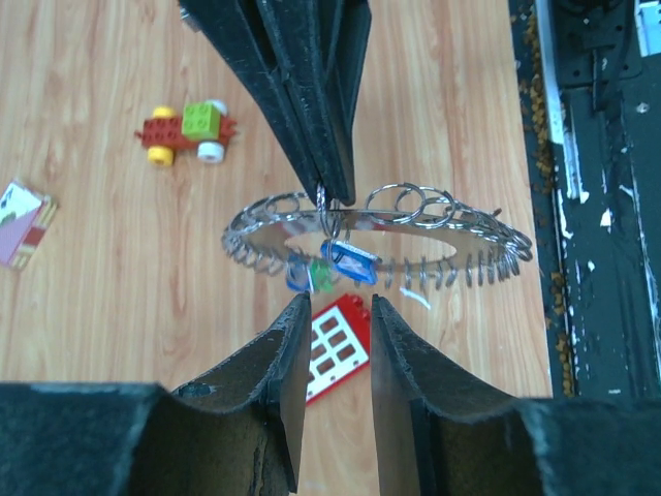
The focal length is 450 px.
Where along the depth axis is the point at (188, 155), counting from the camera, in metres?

0.515

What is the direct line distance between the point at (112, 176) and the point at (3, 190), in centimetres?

16.6

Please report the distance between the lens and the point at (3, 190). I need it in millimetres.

582

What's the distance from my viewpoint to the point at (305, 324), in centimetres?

12.0

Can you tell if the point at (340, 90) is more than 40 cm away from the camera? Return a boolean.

false

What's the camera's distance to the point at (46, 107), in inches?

23.2

